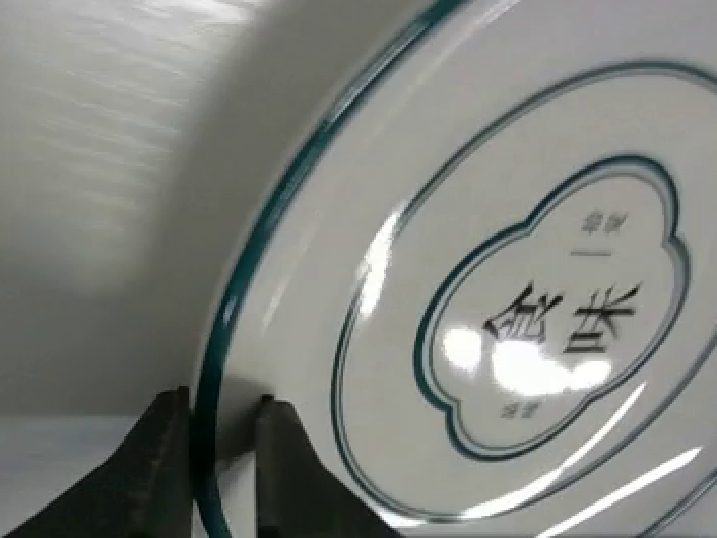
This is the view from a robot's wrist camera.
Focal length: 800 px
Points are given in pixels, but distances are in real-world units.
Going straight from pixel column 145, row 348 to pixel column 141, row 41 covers 2.1 inches.
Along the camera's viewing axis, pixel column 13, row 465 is 5.2 inches out.
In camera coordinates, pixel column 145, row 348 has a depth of 5.3 inches.
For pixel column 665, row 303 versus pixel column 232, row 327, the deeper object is pixel column 665, row 303.
